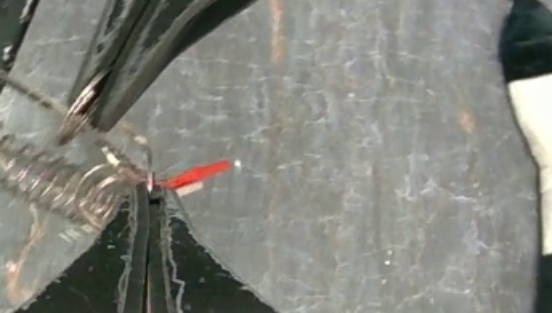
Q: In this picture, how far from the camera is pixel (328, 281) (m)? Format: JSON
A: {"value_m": 0.487}
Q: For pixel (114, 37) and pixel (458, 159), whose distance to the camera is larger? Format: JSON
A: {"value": "pixel (458, 159)"}
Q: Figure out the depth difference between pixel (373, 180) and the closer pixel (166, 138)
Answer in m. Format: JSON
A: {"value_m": 0.073}
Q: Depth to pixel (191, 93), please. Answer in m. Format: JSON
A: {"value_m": 0.457}
